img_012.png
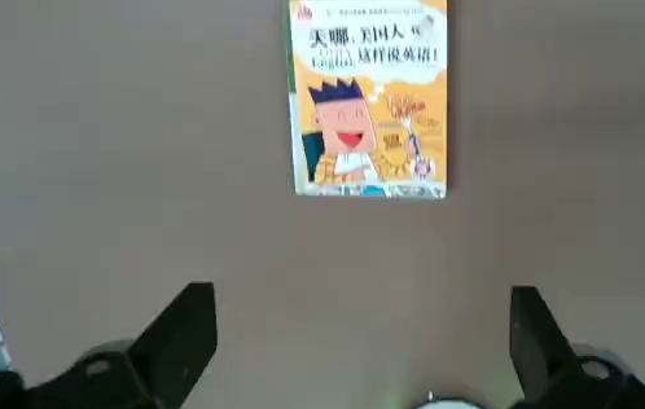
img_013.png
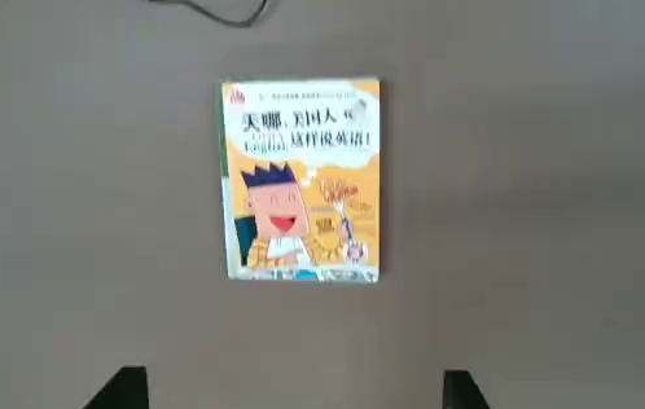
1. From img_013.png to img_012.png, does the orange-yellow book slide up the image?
Yes
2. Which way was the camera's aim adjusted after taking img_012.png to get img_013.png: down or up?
Up
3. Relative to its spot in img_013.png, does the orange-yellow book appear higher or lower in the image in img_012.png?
Higher
